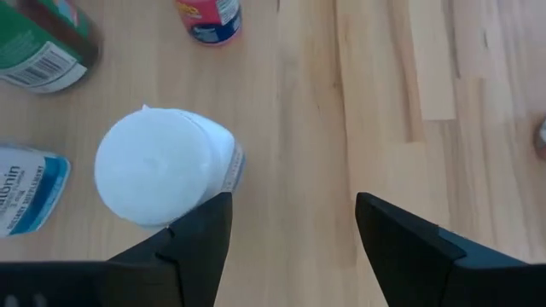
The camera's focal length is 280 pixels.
1. The white bottle at [169, 160]: how do the jaws need to move on all three axes to get there?
4.3 cm to the left; 2.4 cm up; 1.5 cm back
